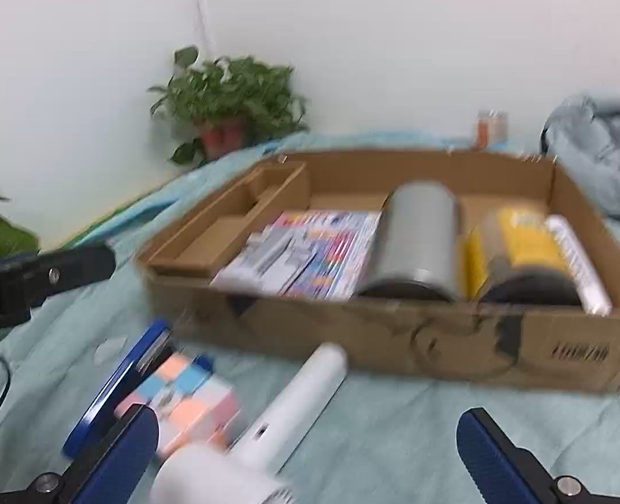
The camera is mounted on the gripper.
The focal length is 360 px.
From the surface at (535, 399) to the surface at (176, 391) it is 250 millimeters.
The z-distance from the camera to the surface at (244, 59) is 895 millimeters.
From where the picture was taken, the surface at (223, 474) is about 144 millimeters away.
Seen from the camera, the surface at (176, 391) lies at a depth of 195 millimeters.
The surface at (535, 399) appears at a camera distance of 203 millimeters.
The camera depth at the surface at (501, 269) is 210 millimeters.
Along the camera's viewing axis, the surface at (332, 127) is 1086 millimeters out.
